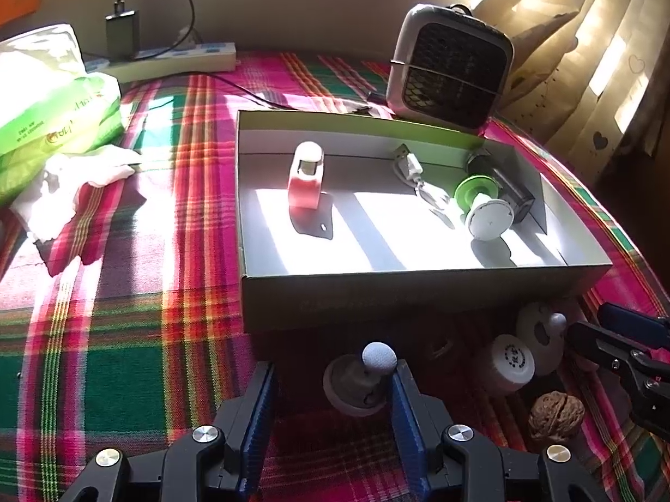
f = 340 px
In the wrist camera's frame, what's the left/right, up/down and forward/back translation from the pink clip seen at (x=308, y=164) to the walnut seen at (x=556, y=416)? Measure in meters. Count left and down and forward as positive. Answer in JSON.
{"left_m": -0.111, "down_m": 0.128, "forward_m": -0.077}
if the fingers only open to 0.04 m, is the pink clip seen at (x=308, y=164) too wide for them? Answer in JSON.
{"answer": false}
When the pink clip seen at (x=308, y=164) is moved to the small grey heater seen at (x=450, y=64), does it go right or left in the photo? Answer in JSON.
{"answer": "right"}
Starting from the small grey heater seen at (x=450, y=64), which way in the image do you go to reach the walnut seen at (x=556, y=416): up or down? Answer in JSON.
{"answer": "down"}
